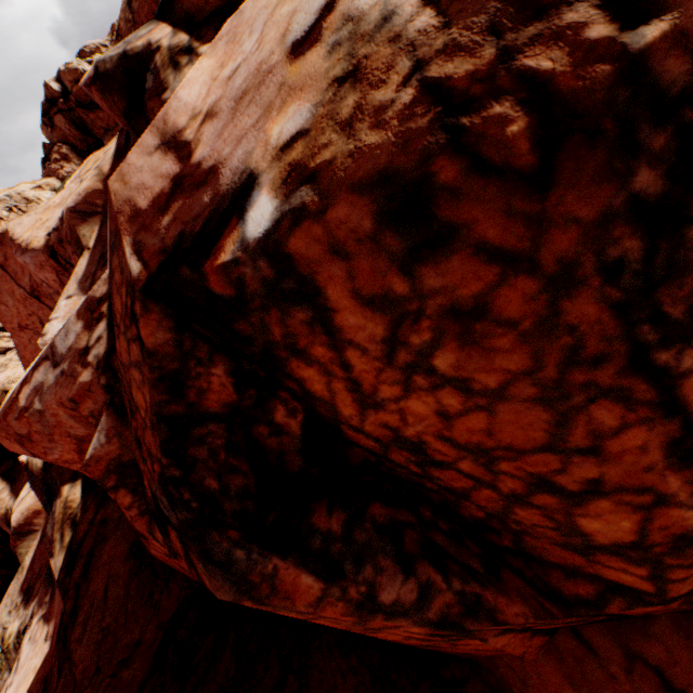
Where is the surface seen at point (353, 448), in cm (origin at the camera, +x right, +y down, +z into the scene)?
(9, 133, 450)

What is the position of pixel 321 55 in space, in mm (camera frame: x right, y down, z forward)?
(-210, -2396, 2855)

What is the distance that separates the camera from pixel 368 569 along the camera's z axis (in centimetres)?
431

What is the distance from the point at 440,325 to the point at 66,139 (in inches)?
3091

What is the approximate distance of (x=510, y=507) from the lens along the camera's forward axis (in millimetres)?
3623

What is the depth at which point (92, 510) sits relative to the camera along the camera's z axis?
1230 cm

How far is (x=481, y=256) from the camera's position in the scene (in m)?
2.10

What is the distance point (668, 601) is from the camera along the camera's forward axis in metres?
3.39

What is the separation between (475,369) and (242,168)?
2627 mm

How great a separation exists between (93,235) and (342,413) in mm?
16145

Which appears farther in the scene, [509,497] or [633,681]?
[633,681]

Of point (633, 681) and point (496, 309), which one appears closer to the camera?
point (496, 309)

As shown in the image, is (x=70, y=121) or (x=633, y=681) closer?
(x=633, y=681)

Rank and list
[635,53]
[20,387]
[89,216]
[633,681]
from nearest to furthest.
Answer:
1. [635,53]
2. [633,681]
3. [20,387]
4. [89,216]

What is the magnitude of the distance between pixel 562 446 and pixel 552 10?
285 centimetres

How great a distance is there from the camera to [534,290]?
2.14m

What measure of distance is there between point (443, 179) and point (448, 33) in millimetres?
1065

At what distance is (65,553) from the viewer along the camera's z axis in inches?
466

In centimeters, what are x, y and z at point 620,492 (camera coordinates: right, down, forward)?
(221, 117, 279)

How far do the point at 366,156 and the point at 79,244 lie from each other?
17.2m

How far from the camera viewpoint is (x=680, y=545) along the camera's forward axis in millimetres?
3002

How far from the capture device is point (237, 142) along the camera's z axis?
322 centimetres

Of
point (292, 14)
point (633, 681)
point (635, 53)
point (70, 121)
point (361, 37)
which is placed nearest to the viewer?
point (635, 53)
